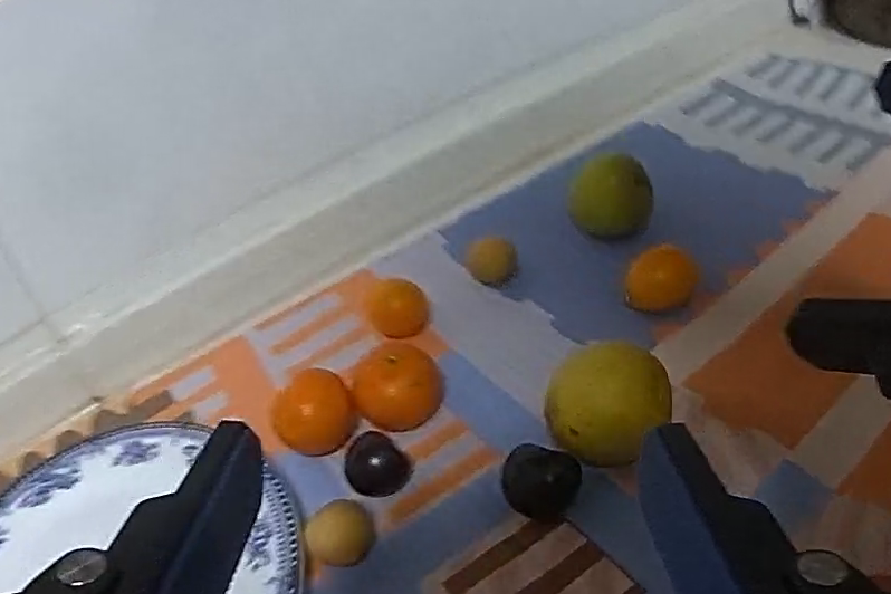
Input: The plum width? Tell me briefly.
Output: The physical width of the plum comes out to 3.0 cm.
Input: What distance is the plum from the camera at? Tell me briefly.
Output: The depth of the plum is 24.0 cm.
